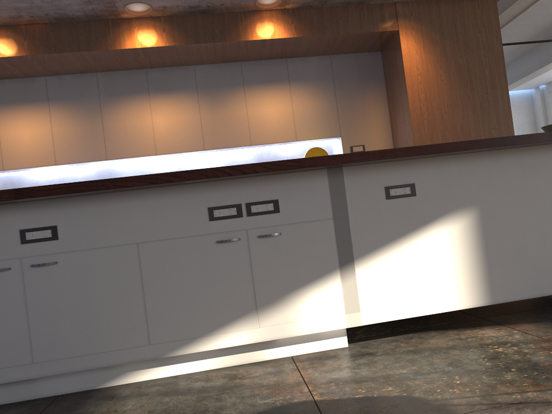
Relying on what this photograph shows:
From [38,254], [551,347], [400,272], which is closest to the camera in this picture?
[551,347]

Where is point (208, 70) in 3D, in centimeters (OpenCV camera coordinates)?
(-91, -153, 497)

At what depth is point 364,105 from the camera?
5.20 m

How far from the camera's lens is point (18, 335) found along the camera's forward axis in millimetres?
2164

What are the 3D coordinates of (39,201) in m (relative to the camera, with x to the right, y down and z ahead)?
(-1.18, -0.07, 2.20)

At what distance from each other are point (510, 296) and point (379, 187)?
908mm

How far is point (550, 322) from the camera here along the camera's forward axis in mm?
2407

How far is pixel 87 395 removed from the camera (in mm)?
2172

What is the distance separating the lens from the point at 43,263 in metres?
2.17

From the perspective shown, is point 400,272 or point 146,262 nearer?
point 146,262

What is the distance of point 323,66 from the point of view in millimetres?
5153

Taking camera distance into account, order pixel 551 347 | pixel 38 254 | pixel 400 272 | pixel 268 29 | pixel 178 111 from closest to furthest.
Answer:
pixel 551 347, pixel 38 254, pixel 400 272, pixel 268 29, pixel 178 111

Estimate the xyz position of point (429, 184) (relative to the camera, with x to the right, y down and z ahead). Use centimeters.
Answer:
(69, -17, 247)

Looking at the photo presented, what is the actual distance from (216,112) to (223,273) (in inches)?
120

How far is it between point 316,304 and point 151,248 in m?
0.84

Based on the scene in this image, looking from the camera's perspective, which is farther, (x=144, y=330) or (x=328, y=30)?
(x=328, y=30)

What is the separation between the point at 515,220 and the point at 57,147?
4.22 m

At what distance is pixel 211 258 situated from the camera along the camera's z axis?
2298 mm

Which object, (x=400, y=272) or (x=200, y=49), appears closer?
(x=400, y=272)

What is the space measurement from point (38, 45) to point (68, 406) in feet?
11.3

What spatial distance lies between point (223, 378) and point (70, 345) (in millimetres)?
720

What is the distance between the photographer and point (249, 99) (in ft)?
16.5

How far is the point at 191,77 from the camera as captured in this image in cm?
495
